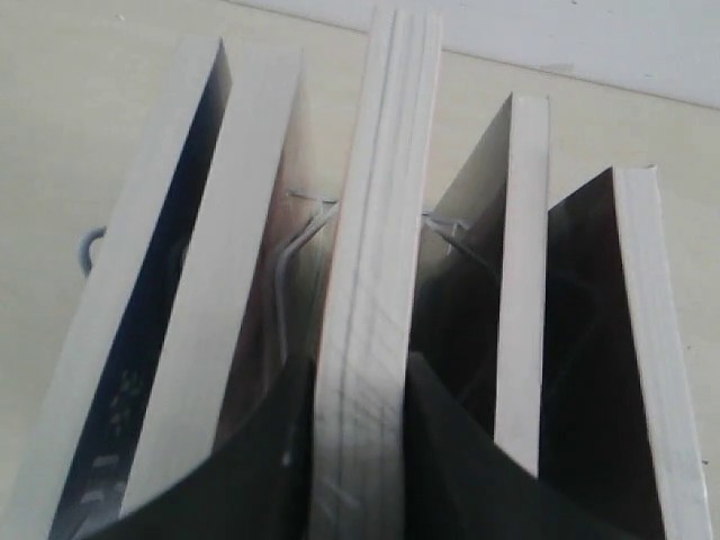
(1) Is pixel [579, 162] more remote from the camera than pixel [376, 434]?
(A) Yes (B) No
Solution: A
(2) Is pixel [579, 438] more remote from the camera than pixel [100, 158]?
(A) No (B) Yes
Solution: A
(3) Is pixel [403, 26] more remote from the camera than pixel [509, 178]?
(A) No (B) Yes
Solution: A
